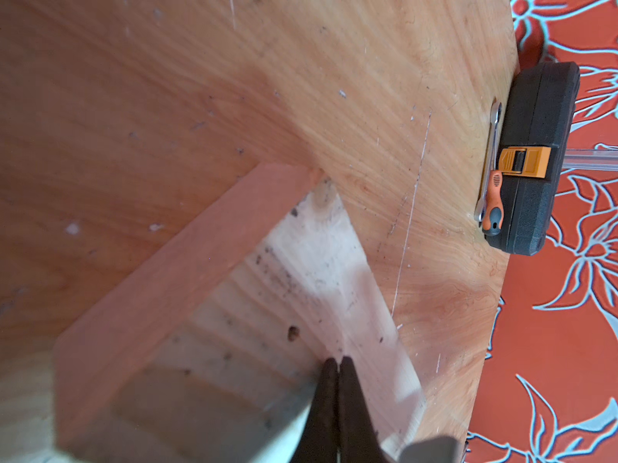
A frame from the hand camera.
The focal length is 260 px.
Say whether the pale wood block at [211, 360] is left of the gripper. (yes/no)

Yes.

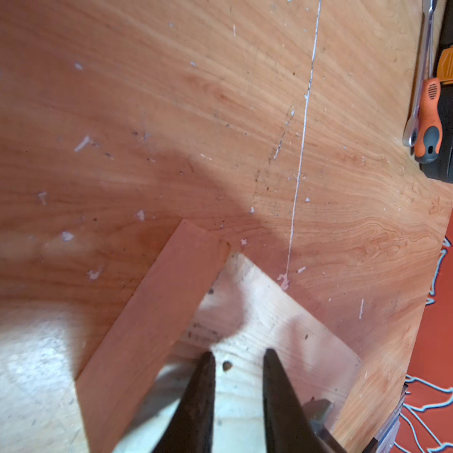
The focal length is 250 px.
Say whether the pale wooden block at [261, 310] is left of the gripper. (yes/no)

No.

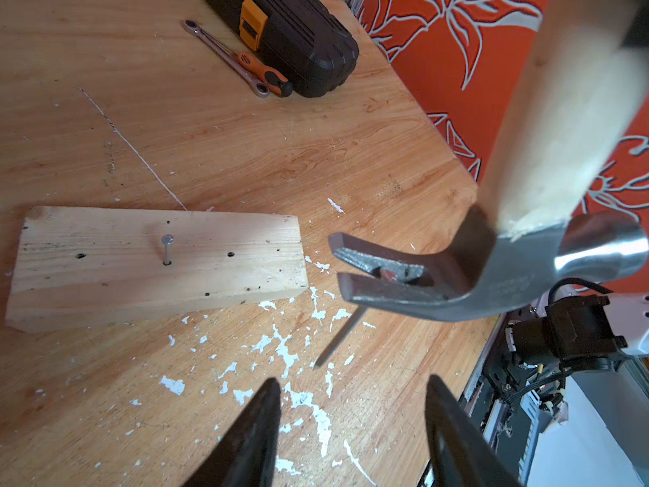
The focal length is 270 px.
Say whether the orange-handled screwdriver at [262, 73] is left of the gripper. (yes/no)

Yes.

